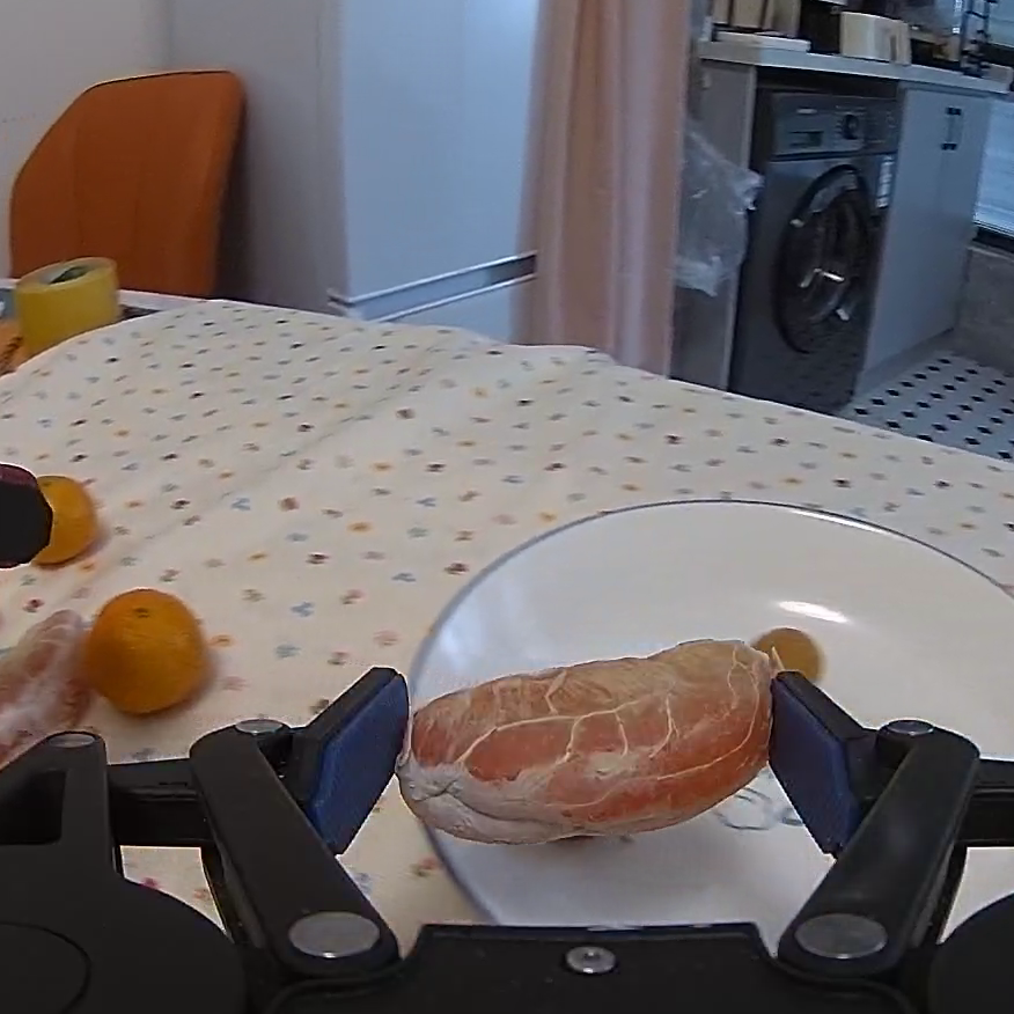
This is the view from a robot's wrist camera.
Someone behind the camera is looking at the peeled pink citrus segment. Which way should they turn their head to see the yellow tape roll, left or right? Left
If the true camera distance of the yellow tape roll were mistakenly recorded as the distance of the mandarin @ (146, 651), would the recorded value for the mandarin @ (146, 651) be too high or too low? Too high
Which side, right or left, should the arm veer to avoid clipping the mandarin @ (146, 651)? Right
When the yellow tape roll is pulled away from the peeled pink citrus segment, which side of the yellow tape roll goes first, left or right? Left
